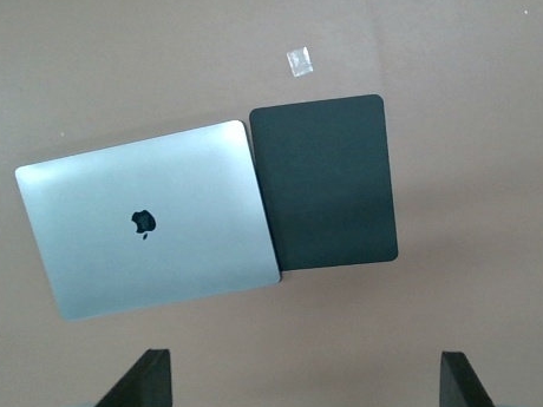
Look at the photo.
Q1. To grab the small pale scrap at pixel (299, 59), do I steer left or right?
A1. left

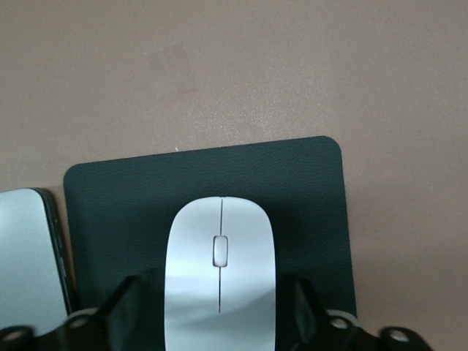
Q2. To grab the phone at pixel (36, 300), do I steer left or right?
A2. left

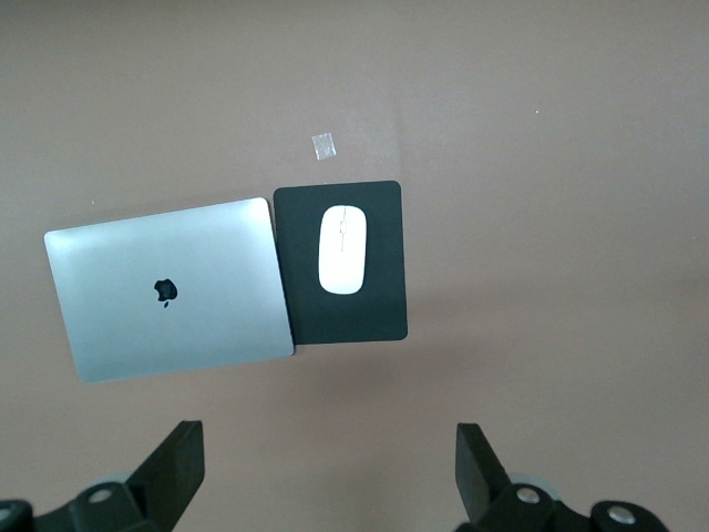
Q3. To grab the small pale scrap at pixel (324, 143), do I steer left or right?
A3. left

